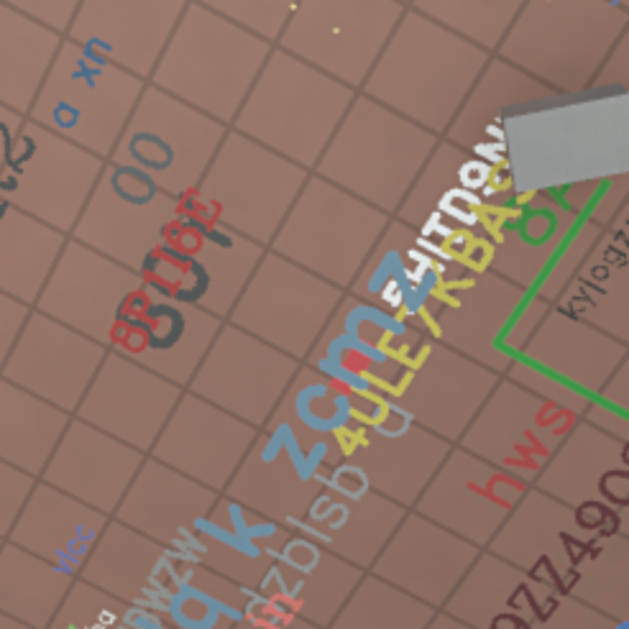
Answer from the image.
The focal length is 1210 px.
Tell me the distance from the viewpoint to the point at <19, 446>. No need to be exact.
I'd say 453 millimetres.
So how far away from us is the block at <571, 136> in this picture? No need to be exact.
Somewhere near 382 millimetres.
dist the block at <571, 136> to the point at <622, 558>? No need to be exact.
Straight line: 165 millimetres.
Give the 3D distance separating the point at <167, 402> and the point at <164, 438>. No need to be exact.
15 millimetres
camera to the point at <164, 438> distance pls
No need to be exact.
About 449 millimetres from the camera.
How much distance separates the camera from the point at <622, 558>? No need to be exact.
That's 457 millimetres.
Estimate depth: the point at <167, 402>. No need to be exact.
The point at <167, 402> sits about 443 millimetres away.
